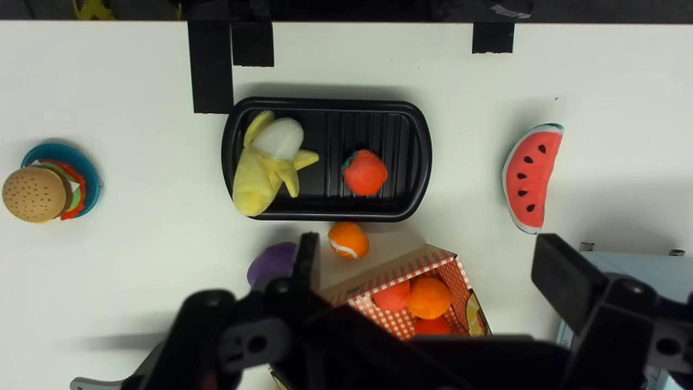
| depth of the box at (457, 270) | 0.47 meters |
| the pink plushy at (391, 297) camera depth | 0.51 meters |
| depth at the orange ball at (429, 297) | 0.52 meters |
| 3D dist the black tray at (401, 208) to the pink plushy at (391, 297) | 0.11 meters |
| nearer of the surface at (485, 343) and the black tray at (401, 208) | the surface at (485, 343) |
| Distance (the red ball at (431, 326), the box at (457, 270)) | 0.11 meters |
